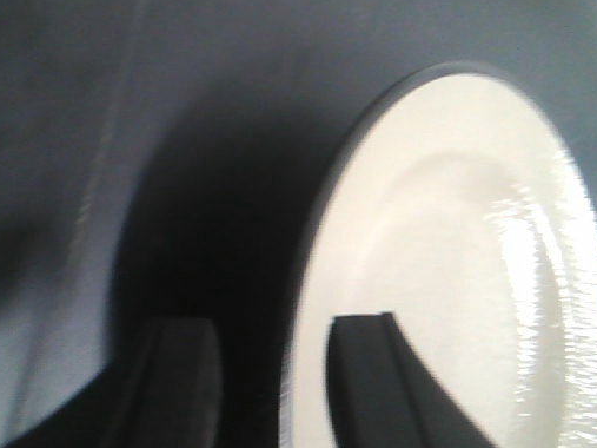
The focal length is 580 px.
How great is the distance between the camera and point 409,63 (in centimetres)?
28.2

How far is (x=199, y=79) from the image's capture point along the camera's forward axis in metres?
0.197

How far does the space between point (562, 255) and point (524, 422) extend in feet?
0.263

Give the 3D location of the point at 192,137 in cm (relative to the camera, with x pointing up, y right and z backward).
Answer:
(2.9, -3.5, -19.1)

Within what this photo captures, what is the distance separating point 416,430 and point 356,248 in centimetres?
12.3

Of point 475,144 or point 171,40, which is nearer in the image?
point 171,40

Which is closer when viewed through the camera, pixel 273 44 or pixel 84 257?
pixel 84 257

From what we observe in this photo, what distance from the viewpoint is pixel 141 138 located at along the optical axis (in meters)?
0.179

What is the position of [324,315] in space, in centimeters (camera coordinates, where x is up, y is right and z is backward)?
(-2.7, 0.7, -17.3)

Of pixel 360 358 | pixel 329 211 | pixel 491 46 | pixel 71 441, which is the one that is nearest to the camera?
pixel 71 441

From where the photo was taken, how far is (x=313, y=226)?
154mm

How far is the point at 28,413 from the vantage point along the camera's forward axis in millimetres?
157

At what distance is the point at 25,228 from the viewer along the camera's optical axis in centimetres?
15.7

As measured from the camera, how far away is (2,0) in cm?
14.8

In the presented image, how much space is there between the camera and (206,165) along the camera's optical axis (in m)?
0.193

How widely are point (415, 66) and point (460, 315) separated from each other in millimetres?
120

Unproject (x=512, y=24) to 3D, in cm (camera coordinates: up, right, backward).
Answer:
(12.6, 13.5, -37.6)

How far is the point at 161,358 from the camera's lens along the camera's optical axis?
0.090 meters

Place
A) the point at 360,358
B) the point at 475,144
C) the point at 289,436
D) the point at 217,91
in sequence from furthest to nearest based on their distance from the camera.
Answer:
the point at 475,144 → the point at 217,91 → the point at 289,436 → the point at 360,358

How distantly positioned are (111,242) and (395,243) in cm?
10.7

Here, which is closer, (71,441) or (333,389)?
(71,441)

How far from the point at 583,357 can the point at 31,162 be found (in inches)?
10.30

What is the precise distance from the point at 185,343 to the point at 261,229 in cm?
11.7
